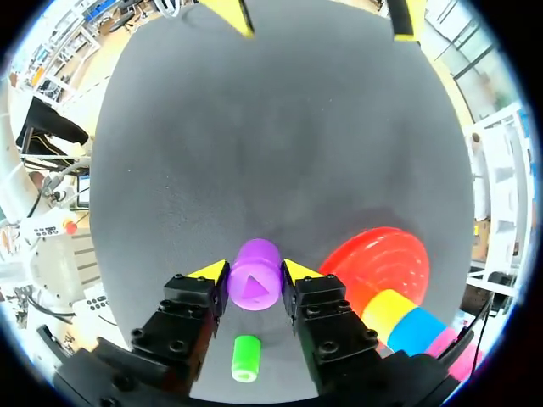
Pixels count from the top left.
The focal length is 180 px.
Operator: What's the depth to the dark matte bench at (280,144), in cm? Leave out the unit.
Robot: 15.5
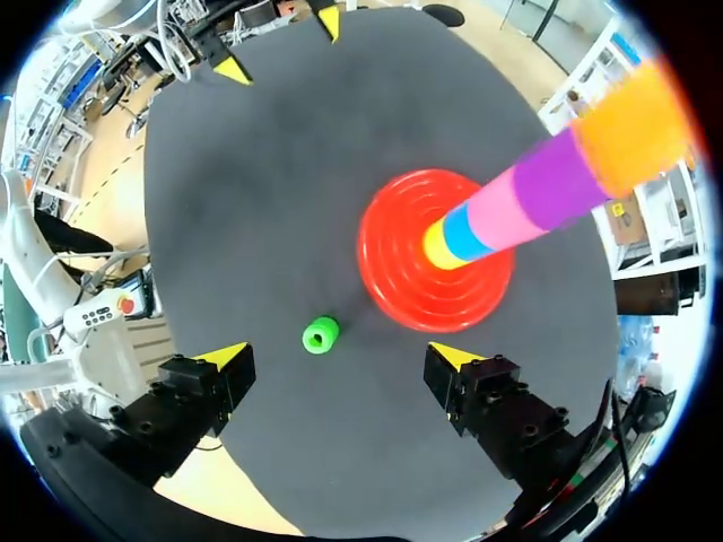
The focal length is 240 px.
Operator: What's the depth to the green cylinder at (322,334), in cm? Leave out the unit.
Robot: 18.1
